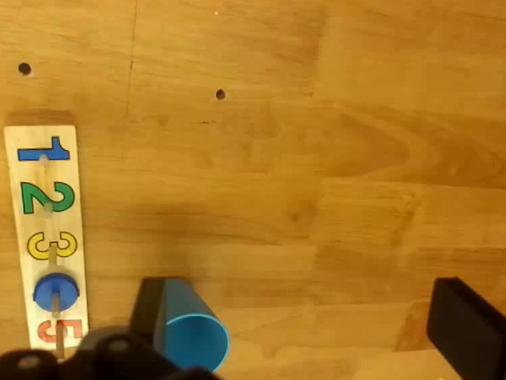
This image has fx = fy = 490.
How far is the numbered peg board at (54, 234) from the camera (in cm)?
41.3
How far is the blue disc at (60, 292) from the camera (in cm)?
41.4
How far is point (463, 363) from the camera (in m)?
0.142
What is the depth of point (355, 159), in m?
0.494
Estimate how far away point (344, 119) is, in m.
0.472
